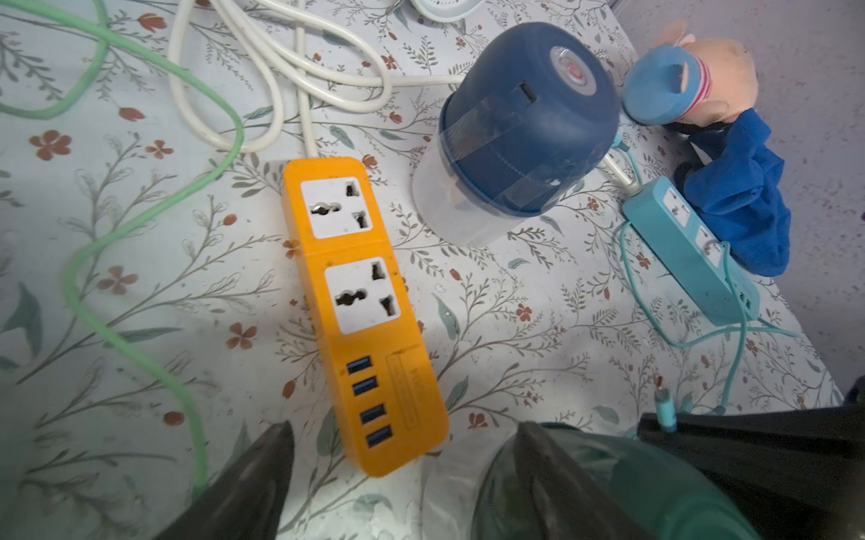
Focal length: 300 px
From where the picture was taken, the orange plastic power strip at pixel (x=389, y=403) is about 14 centimeters away.
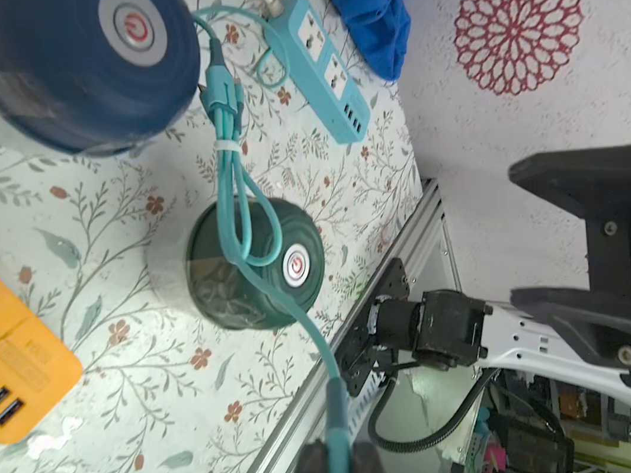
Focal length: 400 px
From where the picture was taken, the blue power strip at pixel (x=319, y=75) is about 39 centimeters away.
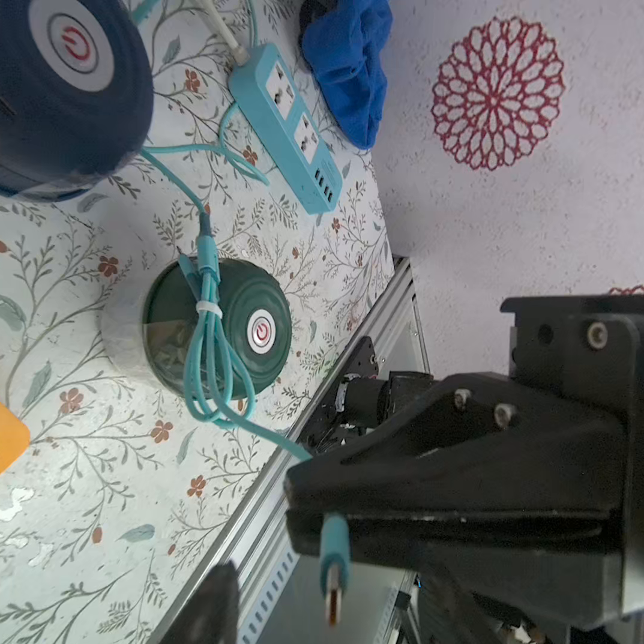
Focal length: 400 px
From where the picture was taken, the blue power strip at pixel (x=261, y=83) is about 34 centimeters away.
